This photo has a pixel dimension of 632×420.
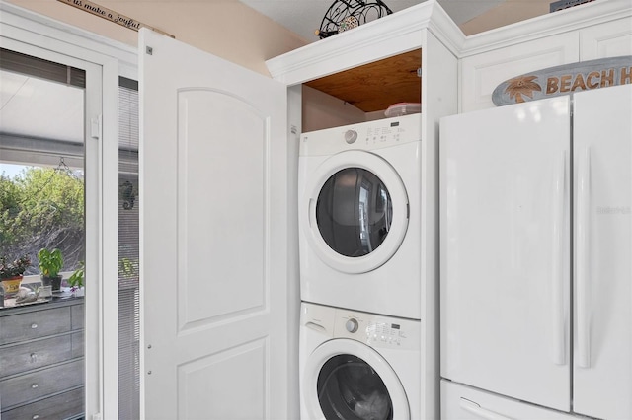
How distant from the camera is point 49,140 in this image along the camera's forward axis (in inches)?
55.1

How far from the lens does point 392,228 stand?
1.58 m

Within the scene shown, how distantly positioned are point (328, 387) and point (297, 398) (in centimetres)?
21

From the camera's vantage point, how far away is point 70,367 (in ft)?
4.84

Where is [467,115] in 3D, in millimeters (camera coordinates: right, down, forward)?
(575, -357, 1454)

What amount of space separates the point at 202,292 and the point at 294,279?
1.81 ft

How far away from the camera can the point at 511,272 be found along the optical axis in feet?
4.42

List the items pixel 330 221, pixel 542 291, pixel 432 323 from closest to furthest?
pixel 542 291 < pixel 432 323 < pixel 330 221

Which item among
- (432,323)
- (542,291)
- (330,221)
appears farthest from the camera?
(330,221)

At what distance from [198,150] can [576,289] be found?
139 cm

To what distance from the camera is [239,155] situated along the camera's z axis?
1.63m

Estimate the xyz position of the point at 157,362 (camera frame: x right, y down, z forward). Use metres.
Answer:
(-0.55, 0.53, 1.33)

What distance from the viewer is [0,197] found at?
1.29 metres

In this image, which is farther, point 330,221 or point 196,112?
point 330,221

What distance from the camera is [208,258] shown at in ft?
4.93

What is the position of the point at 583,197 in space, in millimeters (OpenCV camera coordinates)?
(837, -39, 1202)

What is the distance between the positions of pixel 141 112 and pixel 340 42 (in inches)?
35.9

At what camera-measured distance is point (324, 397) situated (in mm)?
1843

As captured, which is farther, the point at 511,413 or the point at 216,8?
the point at 216,8

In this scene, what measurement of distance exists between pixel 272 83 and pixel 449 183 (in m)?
0.94

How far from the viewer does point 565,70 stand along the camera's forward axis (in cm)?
145

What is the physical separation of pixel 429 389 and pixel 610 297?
28.4 inches

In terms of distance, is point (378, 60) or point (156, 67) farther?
point (378, 60)
